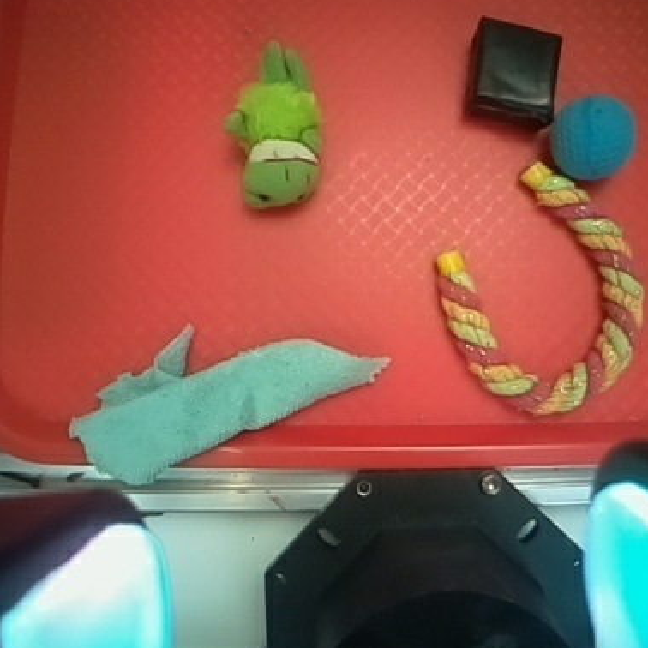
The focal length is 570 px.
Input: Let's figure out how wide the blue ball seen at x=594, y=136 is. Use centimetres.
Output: 4.1
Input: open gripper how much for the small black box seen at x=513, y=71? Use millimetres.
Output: 43
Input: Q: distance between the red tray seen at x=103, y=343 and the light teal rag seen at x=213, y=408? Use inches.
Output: 2.8
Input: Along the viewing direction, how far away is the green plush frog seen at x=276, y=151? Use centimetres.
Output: 26.8
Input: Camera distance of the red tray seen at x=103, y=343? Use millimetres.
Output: 285
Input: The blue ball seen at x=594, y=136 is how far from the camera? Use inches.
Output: 10.5
